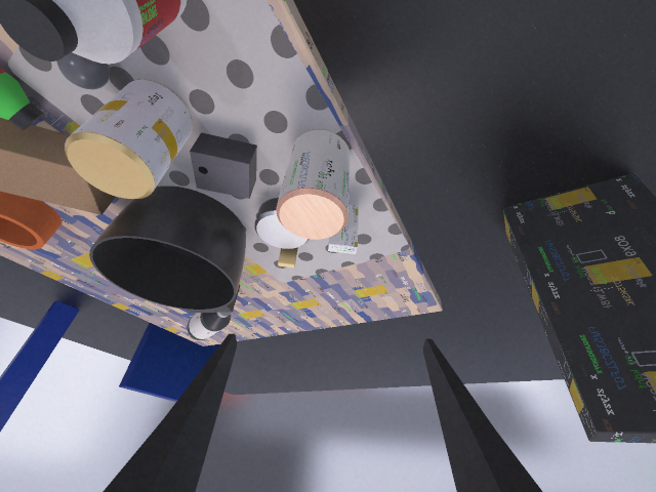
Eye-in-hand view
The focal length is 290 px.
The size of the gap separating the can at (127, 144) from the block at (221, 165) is 0.9 cm.
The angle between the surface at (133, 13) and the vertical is 1°.
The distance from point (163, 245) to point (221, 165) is 27.5 cm.
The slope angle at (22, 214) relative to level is 90°.
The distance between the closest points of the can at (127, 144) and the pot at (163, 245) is 6.7 cm.
